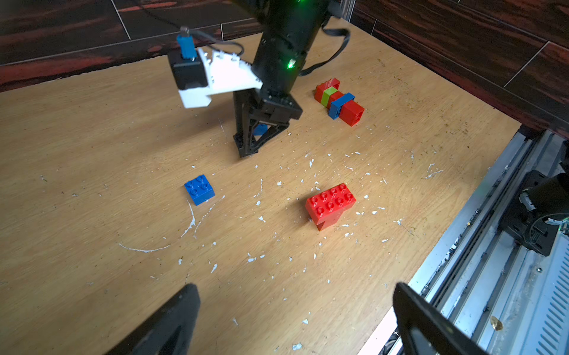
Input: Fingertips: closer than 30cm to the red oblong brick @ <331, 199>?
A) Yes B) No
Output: A
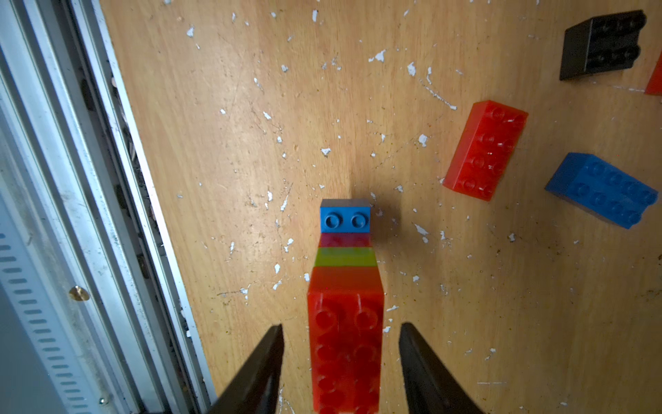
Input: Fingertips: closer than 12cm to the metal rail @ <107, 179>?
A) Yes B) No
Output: B
